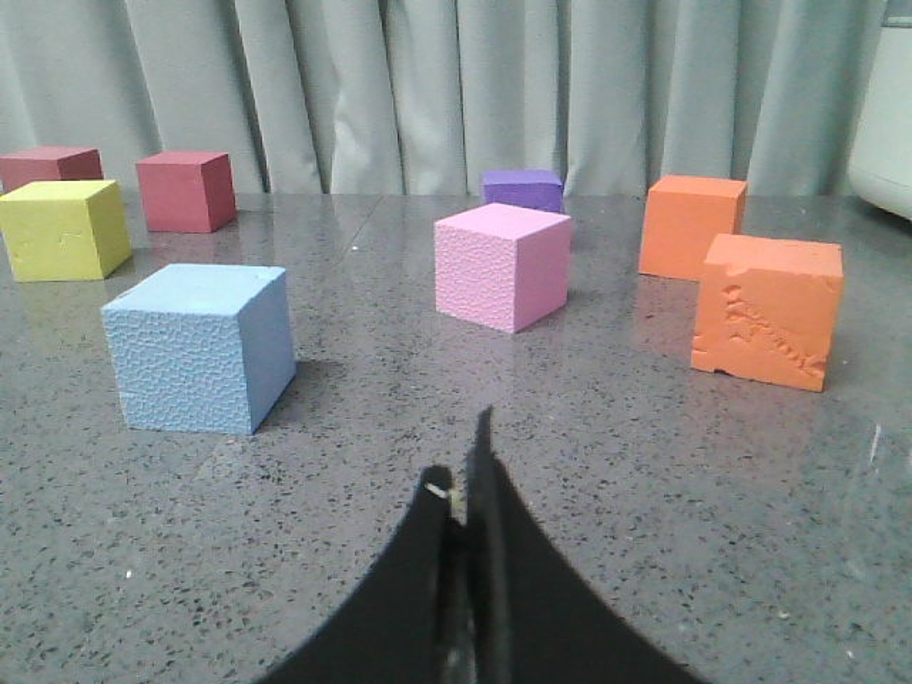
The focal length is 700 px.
Query: I want to know the distance between the gripper fingertips and the purple cube located at (533, 188).
Result: It's 17.5 in.
